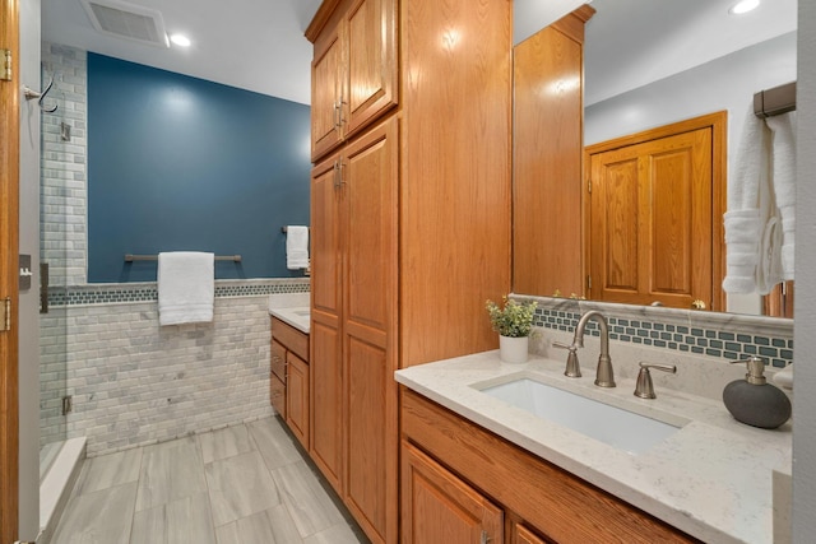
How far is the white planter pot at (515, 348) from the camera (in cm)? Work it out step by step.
Edges: (499, 350), (528, 350)
Physical size ≈ 10.5 cm
Size in pixels = 528 − 499 = 29 px
Focal length ≈ 350 px
Depth = focal length × physical size / size in pixels = 350 × 10.5 / 29 = 126.7 cm
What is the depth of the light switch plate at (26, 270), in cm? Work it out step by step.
Edges: (25, 254), (25, 291)
Physical size ≈ 12.6 cm
Size in pixels = 291 − 254 = 37 px
Depth = focal length × physical size / size in pixels = 350 × 12.6 / 37 = 119.2 cm
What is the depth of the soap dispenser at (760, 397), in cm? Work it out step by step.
Edges: (756, 356), (756, 427)
Physical size ≈ 15.5 cm
Size in pixels = 427 − 356 = 71 px
Depth = focal length × physical size / size in pixels = 350 × 15.5 / 71 = 76.4 cm
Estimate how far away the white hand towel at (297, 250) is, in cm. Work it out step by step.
Edges: (296, 225), (297, 270)
Physical size ≈ 36.0 cm
Size in pixels = √((297 − 296)² + (270 − 225)²) = 45 px
Depth = focal length × physical size / size in pixels = 350 × 36.0 / 45 = 280.0 cm
